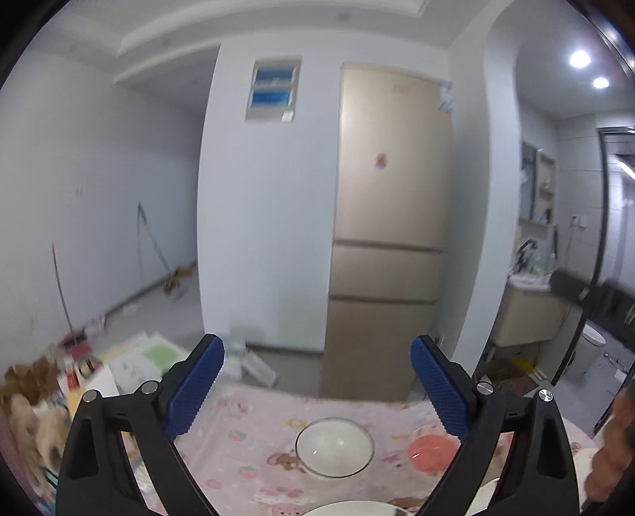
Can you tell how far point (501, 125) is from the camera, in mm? 848
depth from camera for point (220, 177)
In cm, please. 145.0
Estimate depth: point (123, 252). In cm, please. 204.9
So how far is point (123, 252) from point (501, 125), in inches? 133.4
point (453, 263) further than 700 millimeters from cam Yes
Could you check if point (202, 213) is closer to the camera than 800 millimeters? No
